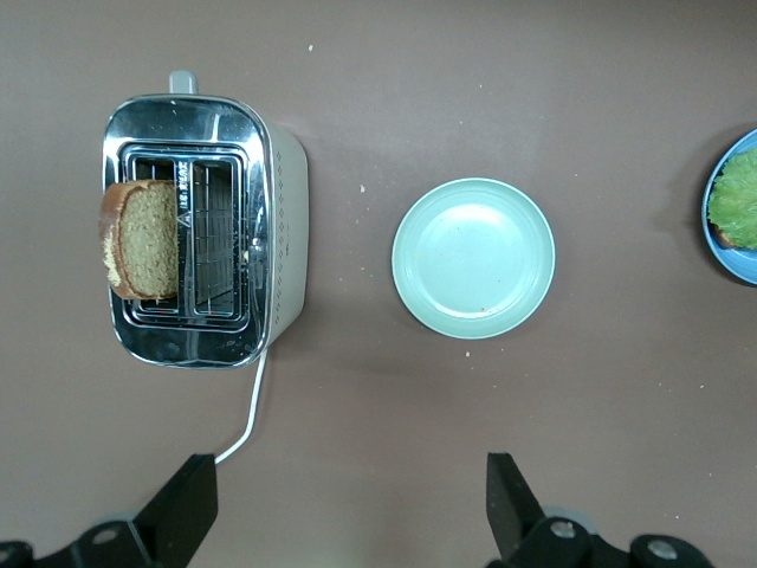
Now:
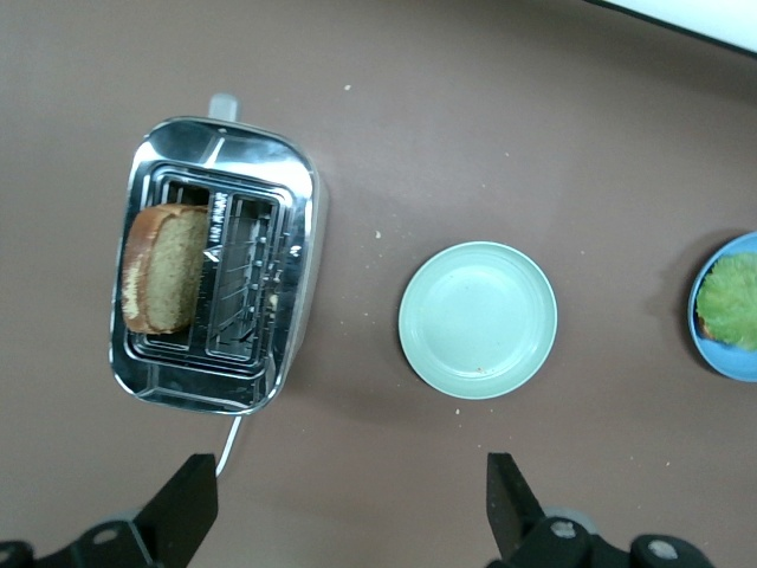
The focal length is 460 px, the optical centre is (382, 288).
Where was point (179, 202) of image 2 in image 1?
[152, 179]
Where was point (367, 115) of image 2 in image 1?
[333, 72]
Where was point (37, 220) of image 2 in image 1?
[57, 223]
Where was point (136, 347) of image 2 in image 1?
[134, 315]
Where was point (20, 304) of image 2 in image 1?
[56, 300]
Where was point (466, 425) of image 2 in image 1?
[478, 366]
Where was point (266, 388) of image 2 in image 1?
[255, 340]
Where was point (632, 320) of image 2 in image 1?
[640, 238]
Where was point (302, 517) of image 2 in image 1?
[332, 469]
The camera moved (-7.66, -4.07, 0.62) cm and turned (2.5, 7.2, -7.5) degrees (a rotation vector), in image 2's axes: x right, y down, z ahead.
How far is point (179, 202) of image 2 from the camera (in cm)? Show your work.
Match in image 1: (152, 179)
Lens distortion: small
Without the rotation = (152, 179) rotated by (-2.5, -7.2, 7.5) degrees = (94, 158)
Shift in x = 94 - 179 = -85 px
Pixels from centre = 94 - 382 = -288 px
Depth = (focal length * move right - pixels from centre * move ahead) / shift = (460 * (-7.66) - (-288) * 0.62) / (-85) = (-3523.6 - (-178.56)) / (-85) = -3345.04 / (-85) = 39.4 cm
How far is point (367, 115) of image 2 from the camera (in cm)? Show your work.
Match in image 1: (333, 72)
Lens distortion: small
Without the rotation = (333, 72) rotated by (-2.5, -7.2, 7.5) degrees = (303, 84)
Shift in x = 303 - 367 = -64 px
Pixels from centre = 303 - 382 = -79 px
Depth = (focal length * move right - pixels from centre * move ahead) / shift = (460 * (-7.66) - (-79) * 0.62) / (-64) = (-3523.6 - (-48.98)) / (-64) = -3474.62 / (-64) = 54.3 cm
